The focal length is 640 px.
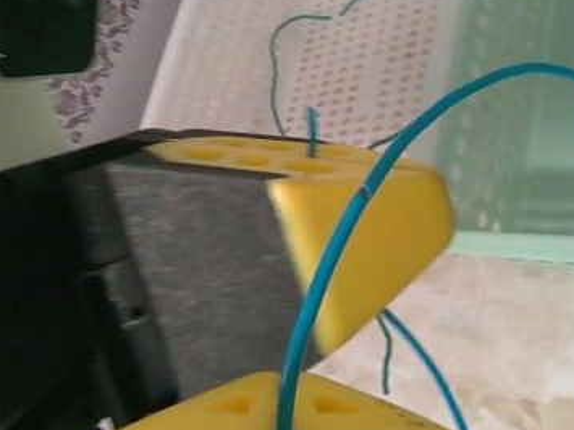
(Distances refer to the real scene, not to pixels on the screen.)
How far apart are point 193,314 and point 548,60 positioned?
1.088 ft

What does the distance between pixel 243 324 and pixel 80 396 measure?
0.044 meters

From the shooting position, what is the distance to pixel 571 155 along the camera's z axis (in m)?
0.353

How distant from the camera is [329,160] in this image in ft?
0.441

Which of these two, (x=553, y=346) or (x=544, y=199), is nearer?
(x=553, y=346)

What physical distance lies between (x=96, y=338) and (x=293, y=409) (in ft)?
0.233

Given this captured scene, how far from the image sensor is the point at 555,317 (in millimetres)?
333

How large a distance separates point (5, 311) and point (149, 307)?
0.027 metres

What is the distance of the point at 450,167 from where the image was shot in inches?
12.41

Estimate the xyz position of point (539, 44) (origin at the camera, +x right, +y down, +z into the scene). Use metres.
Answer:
(0.154, -0.104, 0.382)

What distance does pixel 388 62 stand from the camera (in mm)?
470

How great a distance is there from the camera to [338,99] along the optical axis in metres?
0.495

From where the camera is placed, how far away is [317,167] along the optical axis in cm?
12.8

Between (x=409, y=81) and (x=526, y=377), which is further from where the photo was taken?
(x=409, y=81)

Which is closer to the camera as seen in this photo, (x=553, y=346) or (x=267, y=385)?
(x=267, y=385)

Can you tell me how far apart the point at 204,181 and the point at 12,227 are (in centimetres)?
3.7

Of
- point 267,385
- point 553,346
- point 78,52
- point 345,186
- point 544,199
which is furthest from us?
point 544,199

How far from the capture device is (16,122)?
15.1 cm

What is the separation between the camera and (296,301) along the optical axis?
0.391 ft

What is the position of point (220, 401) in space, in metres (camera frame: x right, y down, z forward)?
(-0.008, 0.024, 0.083)

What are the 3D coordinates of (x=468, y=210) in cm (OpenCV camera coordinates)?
(9.2, -0.2, 32.4)

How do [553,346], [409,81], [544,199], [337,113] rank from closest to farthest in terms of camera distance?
[553,346] < [544,199] < [409,81] < [337,113]
